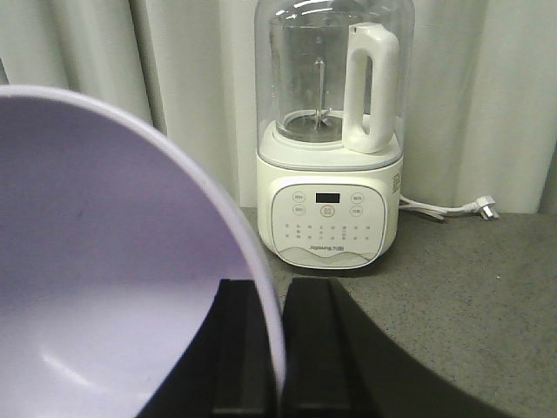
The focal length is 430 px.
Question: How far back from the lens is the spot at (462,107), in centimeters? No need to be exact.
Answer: about 68 centimeters

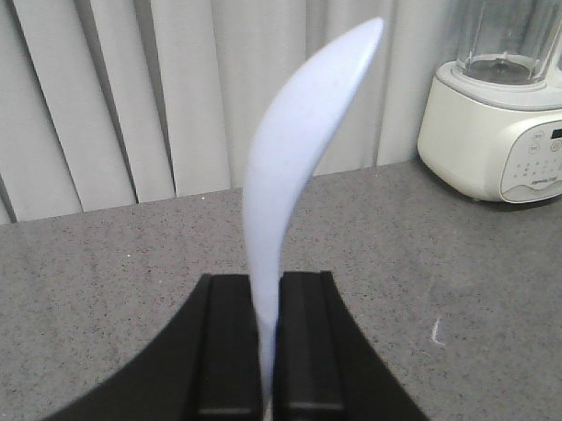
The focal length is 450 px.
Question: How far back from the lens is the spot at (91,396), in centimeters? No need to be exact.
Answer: about 7 centimeters

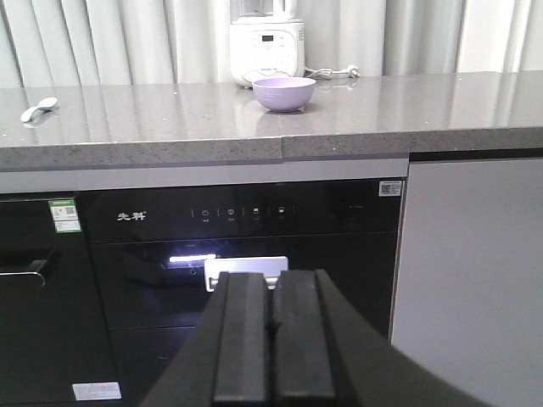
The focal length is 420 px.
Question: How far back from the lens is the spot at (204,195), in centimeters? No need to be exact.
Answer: about 77 centimeters

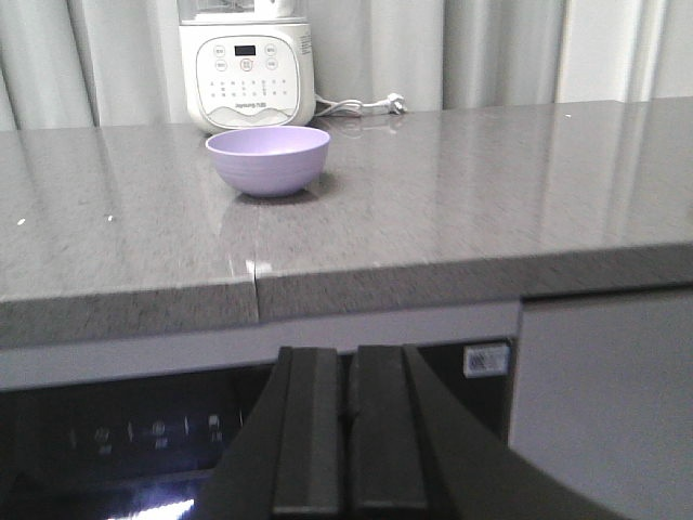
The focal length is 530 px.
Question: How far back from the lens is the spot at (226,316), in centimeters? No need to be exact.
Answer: about 43 centimeters

